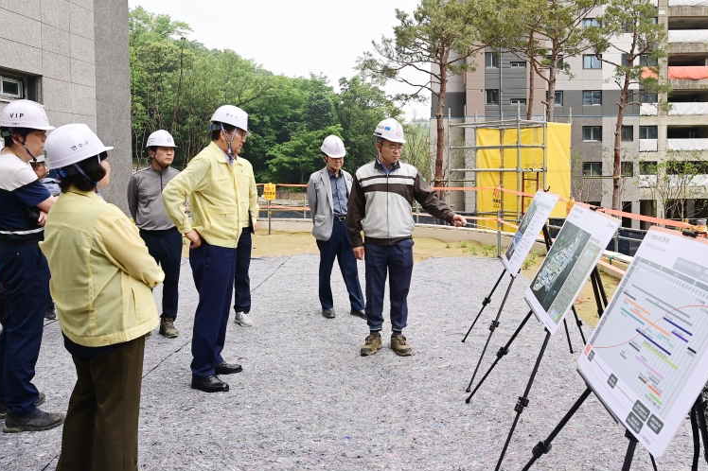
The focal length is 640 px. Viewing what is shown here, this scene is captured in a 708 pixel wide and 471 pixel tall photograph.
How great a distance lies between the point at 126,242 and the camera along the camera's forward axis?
300cm

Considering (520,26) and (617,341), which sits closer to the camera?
(617,341)

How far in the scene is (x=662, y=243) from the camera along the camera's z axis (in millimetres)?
2640

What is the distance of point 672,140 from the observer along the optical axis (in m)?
40.2

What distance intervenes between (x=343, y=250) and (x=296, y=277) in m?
2.89

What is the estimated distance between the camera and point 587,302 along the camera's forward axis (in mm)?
8591

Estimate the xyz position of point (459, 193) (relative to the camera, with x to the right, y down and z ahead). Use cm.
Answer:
(606, -242, 3662)

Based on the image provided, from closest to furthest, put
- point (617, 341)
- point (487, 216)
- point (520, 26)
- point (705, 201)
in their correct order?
point (617, 341), point (487, 216), point (520, 26), point (705, 201)

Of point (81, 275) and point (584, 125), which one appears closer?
point (81, 275)

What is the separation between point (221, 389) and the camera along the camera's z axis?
4.77 metres

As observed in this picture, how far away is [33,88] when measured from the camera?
11.8 metres

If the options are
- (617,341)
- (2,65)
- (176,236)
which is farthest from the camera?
(2,65)

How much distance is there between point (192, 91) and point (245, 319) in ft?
129

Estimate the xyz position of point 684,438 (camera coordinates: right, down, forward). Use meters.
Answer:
(2.05, 1.26, 3.98)

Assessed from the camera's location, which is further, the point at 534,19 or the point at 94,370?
the point at 534,19

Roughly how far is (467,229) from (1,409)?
12.1 metres

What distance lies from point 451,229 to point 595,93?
30262mm

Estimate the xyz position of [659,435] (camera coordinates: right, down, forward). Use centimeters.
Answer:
(104, 68, 218)

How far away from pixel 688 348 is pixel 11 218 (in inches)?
149

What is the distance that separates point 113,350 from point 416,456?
1808mm

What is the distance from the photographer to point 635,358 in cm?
248

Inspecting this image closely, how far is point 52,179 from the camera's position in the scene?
5.20 meters

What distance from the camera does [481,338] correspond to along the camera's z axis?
20.8 ft
